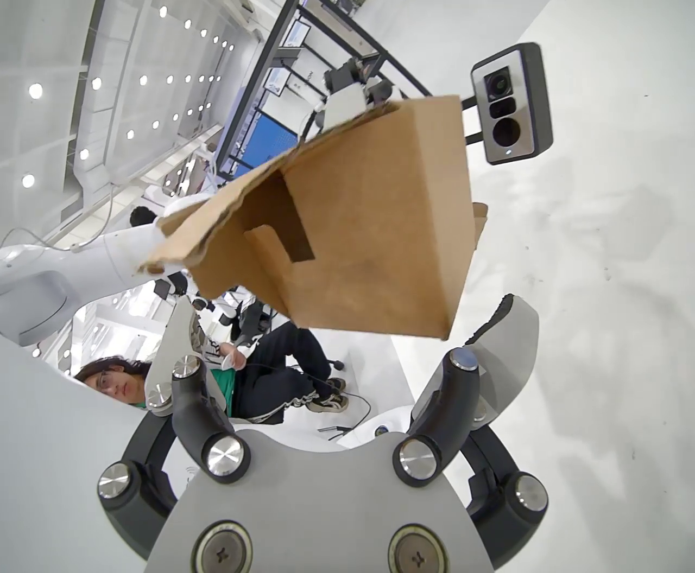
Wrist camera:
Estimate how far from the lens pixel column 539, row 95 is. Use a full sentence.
The distance from the camera to pixel column 539, row 95 is 0.5 ft.
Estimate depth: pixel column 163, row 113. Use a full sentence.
The camera is separated from pixel column 163, row 113 by 15.7 ft.
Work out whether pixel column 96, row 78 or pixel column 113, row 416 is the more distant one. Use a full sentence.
Given pixel column 96, row 78 and pixel column 113, row 416, the farther one from the lens is pixel column 96, row 78.
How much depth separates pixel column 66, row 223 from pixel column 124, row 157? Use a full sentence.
Relative to the camera, pixel column 124, row 157 is deeper than pixel column 66, row 223 by 2.1 ft.
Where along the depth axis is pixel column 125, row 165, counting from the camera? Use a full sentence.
From the lens, pixel column 125, row 165 is about 15.0 ft away.
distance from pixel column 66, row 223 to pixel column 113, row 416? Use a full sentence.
The actual distance between pixel column 66, row 223 and pixel column 113, row 416 is close to 17.4 ft.
